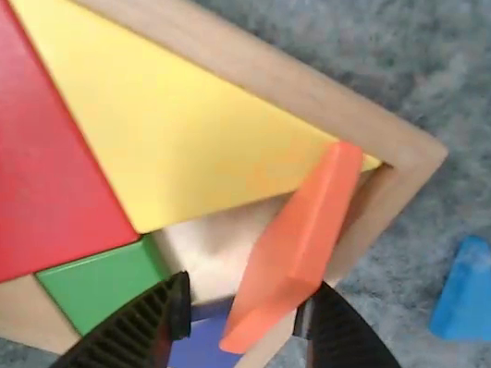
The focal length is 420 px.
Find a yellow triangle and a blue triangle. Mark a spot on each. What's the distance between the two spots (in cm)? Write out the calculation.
Yellow triangle: pixel (189, 147), depth ~ 10.7 cm
Blue triangle: pixel (468, 312), depth ~ 13.7 cm
Gap across the image ~ 10.1 cm
Depth gap = 13.7 - 10.7 = 3.0 cm
Distance = sqrt(gap across the image**2 + depth gap**2) = sqrt(10.1**2 + 3.0**2) = 10.5 cm
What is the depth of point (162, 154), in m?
0.108
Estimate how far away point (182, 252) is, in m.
0.132
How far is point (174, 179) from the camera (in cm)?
11.2
